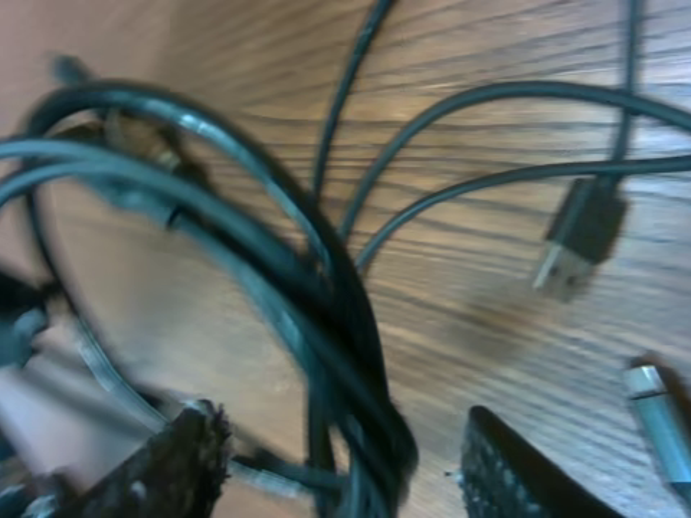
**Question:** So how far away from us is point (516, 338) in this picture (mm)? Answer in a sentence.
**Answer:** From where the picture was taken, point (516, 338) is about 145 millimetres away.

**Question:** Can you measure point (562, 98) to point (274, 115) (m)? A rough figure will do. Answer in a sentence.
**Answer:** The real-world distance between point (562, 98) and point (274, 115) is approximately 0.12 metres.

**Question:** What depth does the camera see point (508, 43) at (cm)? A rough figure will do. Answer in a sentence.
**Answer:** In this image, the depth of point (508, 43) is roughly 13 centimetres.

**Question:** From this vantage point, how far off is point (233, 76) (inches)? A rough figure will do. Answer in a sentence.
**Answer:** Relative to the camera, point (233, 76) sits at a depth of 9 inches.

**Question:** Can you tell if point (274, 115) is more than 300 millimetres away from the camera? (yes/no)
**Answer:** no

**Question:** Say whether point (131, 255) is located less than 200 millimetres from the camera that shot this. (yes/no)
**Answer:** no

